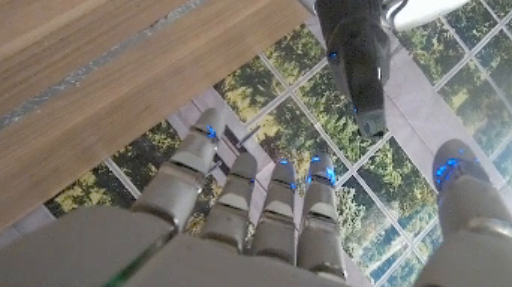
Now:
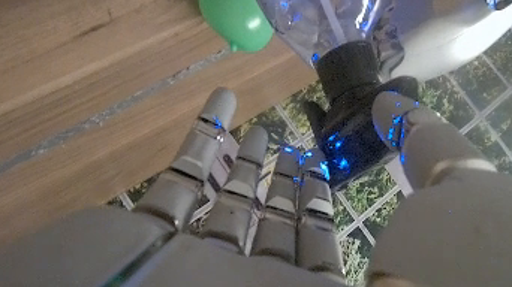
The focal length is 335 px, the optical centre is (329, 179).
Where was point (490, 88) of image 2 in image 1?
[480, 24]
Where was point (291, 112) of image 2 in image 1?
[276, 61]
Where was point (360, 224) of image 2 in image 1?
[354, 174]
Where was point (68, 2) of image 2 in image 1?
out of view
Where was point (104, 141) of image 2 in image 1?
[82, 103]
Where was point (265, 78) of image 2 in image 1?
[248, 24]
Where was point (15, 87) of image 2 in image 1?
out of view
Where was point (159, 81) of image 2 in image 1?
[136, 33]
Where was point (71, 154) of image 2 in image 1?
[48, 120]
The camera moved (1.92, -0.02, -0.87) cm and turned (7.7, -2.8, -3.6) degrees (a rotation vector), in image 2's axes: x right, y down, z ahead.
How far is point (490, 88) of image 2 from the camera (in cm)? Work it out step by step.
Match in image 1: (480, 24)
Lens distortion: small, but non-square pixels can throw off triangulation
Estimated depth ≈ 81.7 cm
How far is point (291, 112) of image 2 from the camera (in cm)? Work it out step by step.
Match in image 1: (276, 61)
Lens distortion: small, but non-square pixels can throw off triangulation
Estimated depth ≈ 70.1 cm
